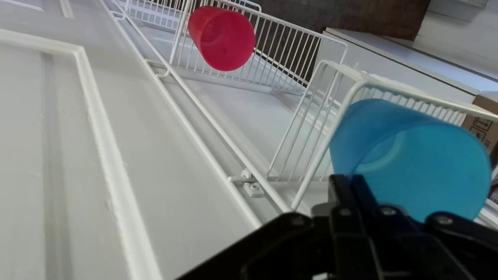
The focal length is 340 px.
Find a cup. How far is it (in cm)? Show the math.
Location: (427, 165)
Opposite edges: (333, 133), (487, 193)
Size in the image = √((487 − 333)² + (193 − 133)²) = 165 px
True size ≈ 8.7 cm
Distance from the camera = focal length × true size / size in the image = 340 × 8.7 / 165 = 17.9 cm
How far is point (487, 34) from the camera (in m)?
1.63
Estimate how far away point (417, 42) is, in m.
1.90
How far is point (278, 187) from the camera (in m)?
0.30
